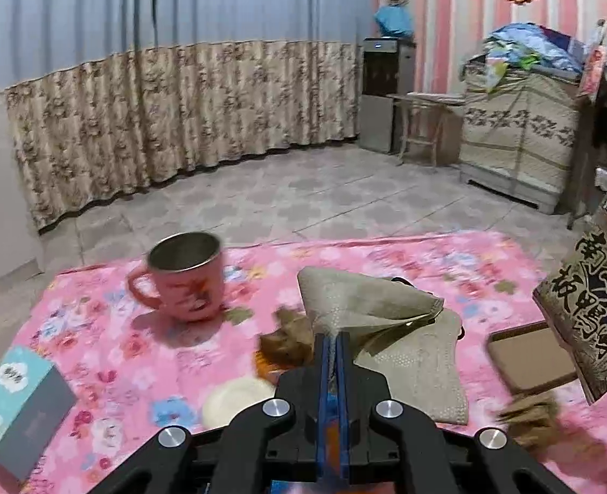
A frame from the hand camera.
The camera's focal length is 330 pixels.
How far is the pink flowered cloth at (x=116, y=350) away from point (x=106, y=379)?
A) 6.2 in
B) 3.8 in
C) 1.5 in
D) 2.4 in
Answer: C)
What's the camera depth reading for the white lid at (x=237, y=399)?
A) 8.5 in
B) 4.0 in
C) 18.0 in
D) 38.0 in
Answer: A)
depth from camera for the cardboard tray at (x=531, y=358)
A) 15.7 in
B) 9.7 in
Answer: B)
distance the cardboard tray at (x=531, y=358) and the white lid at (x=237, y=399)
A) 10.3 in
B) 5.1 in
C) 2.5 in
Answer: A)
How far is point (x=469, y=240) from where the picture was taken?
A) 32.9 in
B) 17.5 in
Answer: B)
